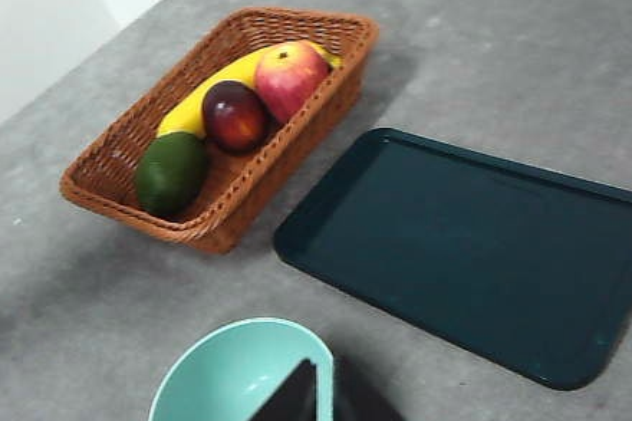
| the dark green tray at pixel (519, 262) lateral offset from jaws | 14.0cm to the right. |
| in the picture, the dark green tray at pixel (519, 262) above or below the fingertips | Above. |
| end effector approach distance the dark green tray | 31.6cm. |
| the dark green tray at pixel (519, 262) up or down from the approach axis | Down. |
